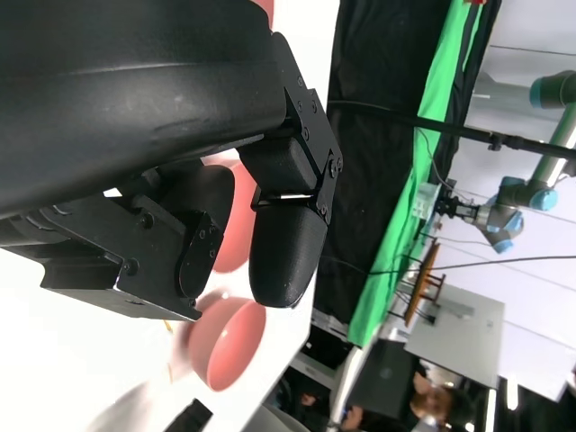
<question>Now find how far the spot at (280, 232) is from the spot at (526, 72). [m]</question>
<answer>2.003 m</answer>
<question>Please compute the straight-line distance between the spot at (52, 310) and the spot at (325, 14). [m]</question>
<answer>0.486 m</answer>
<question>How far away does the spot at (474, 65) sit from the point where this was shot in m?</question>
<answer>1.233 m</answer>
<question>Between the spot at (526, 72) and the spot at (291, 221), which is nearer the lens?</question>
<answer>The spot at (291, 221)</answer>
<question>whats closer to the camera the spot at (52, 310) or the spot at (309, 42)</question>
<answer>The spot at (52, 310)</answer>
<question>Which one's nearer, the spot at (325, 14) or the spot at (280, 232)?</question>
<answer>The spot at (280, 232)</answer>
